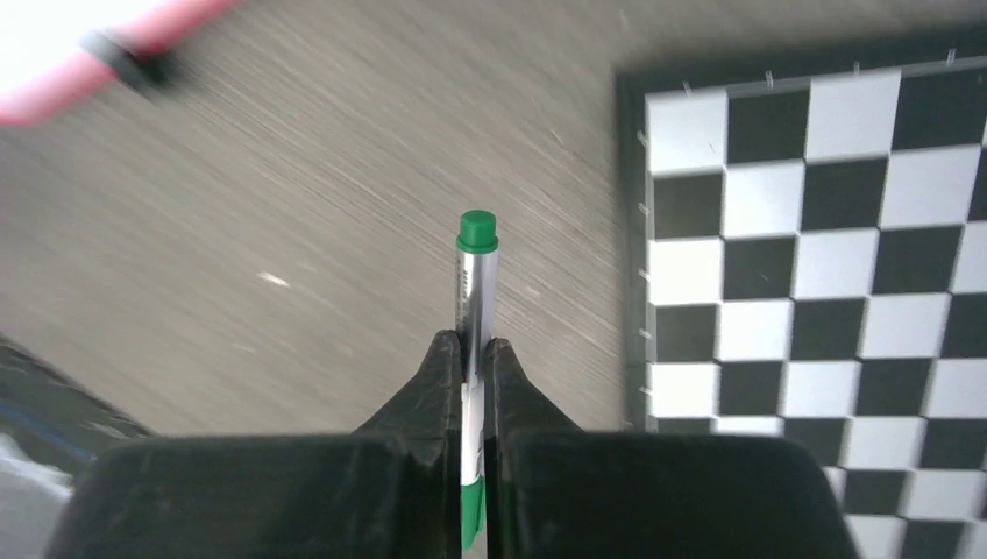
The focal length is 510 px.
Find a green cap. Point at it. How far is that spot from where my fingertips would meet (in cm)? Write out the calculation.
Where the fingertips would meet: at (477, 347), depth ≈ 14.9 cm
Green cap: at (477, 221), depth ≈ 11.9 cm
Forward = object depth − fingertip depth = 11.9 − 14.9 = -3.0 cm
Right of the fingertips ≈ 0.1 cm
Down from the fingertips ≈ -3.3 cm
Total distance = √(forward² + right² + down²) = √((-3.0)² + 0.1² + (-3.3)²) = 4.5 cm
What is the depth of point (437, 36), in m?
0.268
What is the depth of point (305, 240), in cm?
32.5
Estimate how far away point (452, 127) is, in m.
0.283
